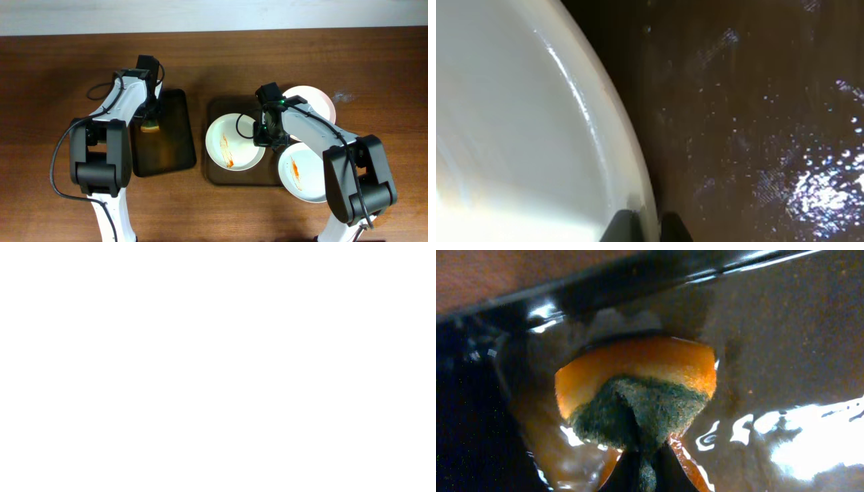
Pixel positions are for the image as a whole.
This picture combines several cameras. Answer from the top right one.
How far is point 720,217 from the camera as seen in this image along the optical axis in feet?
0.344

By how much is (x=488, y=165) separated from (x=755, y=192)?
6.2cm

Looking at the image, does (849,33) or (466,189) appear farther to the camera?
(466,189)

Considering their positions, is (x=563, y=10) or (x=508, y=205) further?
(x=508, y=205)

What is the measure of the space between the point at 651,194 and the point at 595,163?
1.5 centimetres

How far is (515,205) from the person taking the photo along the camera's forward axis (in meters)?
0.106

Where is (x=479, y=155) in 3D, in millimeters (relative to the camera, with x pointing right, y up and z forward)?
(-39, -8, 101)

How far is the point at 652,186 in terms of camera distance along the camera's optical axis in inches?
4.00

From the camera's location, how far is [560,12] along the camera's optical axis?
0.083 meters

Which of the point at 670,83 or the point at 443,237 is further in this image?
the point at 443,237

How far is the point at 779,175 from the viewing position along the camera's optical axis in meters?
0.098

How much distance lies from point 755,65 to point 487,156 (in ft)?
0.209

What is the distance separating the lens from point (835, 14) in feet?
0.261

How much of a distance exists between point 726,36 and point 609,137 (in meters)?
0.033

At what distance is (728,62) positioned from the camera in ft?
0.282

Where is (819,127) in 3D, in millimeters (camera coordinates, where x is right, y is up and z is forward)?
(35, -1, 91)

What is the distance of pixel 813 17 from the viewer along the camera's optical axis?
0.080 m

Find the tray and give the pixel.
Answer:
(797, 36)
